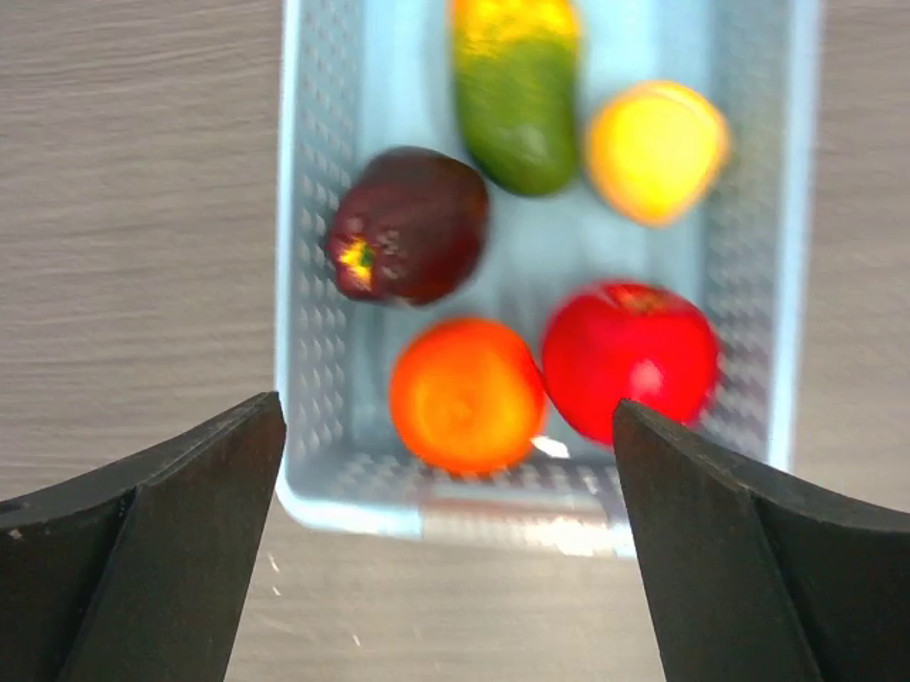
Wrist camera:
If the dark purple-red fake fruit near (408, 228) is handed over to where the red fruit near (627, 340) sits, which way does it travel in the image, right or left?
right
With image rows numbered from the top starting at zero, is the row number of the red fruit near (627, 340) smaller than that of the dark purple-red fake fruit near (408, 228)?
no
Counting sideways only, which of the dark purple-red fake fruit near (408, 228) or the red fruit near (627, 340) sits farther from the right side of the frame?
the dark purple-red fake fruit
